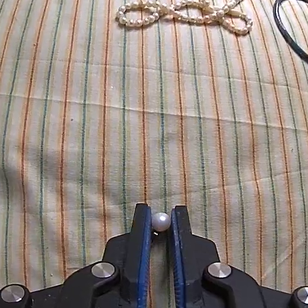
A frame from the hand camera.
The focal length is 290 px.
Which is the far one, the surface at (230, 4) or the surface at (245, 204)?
The surface at (230, 4)
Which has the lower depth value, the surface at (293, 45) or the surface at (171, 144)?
The surface at (171, 144)
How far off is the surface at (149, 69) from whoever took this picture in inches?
5.7 in
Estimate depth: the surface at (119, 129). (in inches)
5.3 in
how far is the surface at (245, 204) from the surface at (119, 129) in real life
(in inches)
2.8 in
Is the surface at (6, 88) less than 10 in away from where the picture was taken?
Yes
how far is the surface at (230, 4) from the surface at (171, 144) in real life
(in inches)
4.0 in
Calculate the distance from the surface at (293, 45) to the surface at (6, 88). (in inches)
6.8 in
